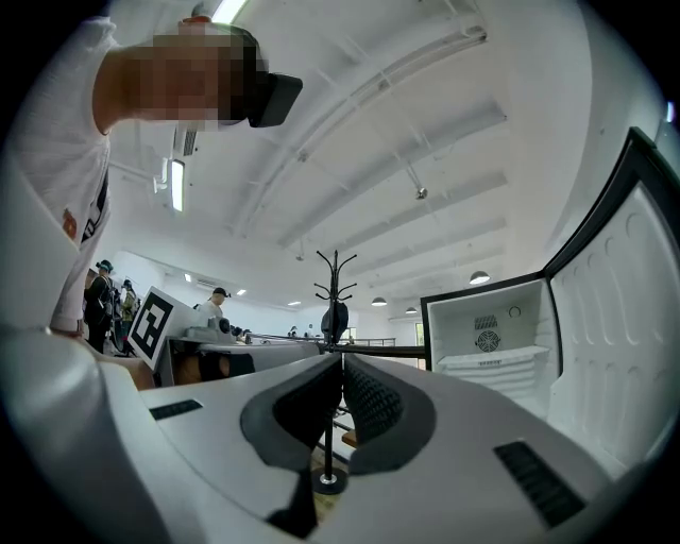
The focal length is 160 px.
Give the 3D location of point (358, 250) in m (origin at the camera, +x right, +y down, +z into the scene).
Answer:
(0.604, -0.791, 5.509)

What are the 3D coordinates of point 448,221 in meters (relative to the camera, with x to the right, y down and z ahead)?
(3.121, -1.493, 4.028)

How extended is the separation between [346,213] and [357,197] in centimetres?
68.1

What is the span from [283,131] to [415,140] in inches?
99.15

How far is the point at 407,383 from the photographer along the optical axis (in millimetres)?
62

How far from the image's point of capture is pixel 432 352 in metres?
0.659

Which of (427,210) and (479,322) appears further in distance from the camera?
(427,210)

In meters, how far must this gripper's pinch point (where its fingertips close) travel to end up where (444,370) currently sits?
0.890

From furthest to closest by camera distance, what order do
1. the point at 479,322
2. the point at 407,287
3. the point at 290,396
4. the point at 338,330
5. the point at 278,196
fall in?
the point at 407,287 > the point at 278,196 > the point at 338,330 > the point at 479,322 > the point at 290,396

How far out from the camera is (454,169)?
2785 mm

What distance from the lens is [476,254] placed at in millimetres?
4891

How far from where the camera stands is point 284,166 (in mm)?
2883

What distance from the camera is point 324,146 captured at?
265.5cm

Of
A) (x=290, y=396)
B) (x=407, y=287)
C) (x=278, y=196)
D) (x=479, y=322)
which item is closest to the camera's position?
(x=290, y=396)

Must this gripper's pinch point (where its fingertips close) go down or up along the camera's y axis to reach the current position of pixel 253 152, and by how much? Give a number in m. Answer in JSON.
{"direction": "up", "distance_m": 2.509}

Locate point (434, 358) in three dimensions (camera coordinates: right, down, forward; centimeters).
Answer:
(44.3, 40.9, 65.0)

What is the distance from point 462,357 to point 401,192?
12.613 ft

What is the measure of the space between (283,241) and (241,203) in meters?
1.883

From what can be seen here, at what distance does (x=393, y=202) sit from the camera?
3.814 meters

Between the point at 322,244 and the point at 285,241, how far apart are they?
1.273 meters

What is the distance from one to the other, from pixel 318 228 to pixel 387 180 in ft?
7.946

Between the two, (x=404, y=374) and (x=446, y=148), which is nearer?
(x=404, y=374)

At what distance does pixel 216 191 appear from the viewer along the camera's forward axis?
3241mm

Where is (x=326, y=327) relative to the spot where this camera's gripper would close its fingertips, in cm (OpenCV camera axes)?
(-13.7, 49.2, 143.4)

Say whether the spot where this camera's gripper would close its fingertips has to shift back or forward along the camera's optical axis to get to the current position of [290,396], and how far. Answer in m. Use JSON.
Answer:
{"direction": "back", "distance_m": 0.049}

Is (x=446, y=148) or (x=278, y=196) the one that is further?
(x=278, y=196)

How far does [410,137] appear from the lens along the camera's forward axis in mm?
2383
